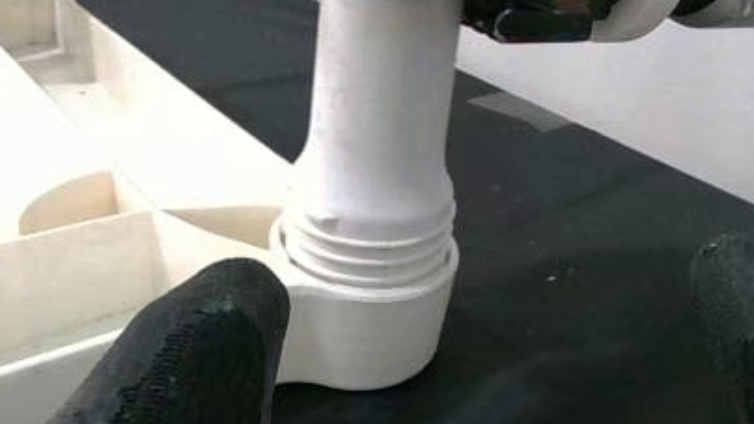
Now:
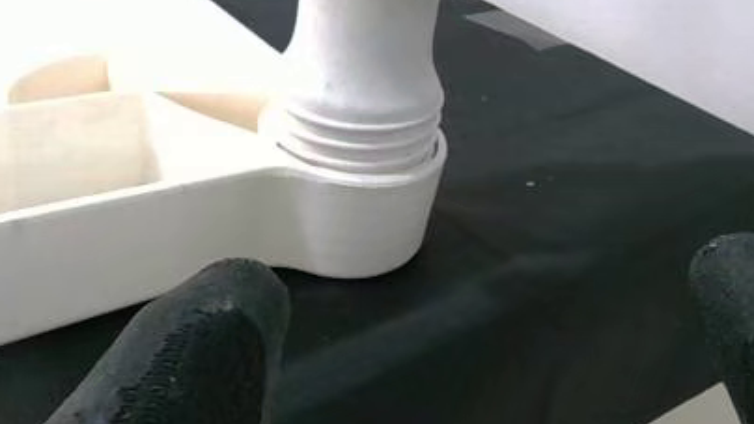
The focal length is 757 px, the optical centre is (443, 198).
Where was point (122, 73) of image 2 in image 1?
[130, 191]
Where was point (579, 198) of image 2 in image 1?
[599, 289]
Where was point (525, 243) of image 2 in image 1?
[547, 342]
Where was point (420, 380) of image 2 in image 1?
out of view
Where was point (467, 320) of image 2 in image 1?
out of view
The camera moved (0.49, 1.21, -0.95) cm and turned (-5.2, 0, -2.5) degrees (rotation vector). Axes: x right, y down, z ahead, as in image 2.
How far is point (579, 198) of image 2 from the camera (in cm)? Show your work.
Same point in image 1: (599, 289)
Lens distortion: small
Corrected for the turn = (599, 289) rotated by (5.2, 0, 2.5) degrees = (595, 227)
Shift in y = 227 − 198 = 29 px
Pixels from centre = 227 − 198 = 29 px
Depth = (focal length × move down − pixels from centre × move ahead) / shift = (757 × 1.21 − 29 × (-0.95)) / 29 = (915.97 − (-27.55)) / 29 = 943.52 / 29 = 32.5 cm
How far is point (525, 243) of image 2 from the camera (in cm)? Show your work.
Same point in image 1: (547, 342)
Lens distortion: small
Corrected for the turn = (547, 342) rotated by (5.2, 0, 2.5) degrees = (541, 276)
Shift in y = 276 − 243 = 33 px
Pixels from centre = 276 − 198 = 78 px
Depth = (focal length × move down − pixels from centre × move ahead) / shift = (757 × 1.21 − 78 × (-0.95)) / 33 = (915.97 − (-74.1)) / 33 = 990.07 / 33 = 30.0 cm
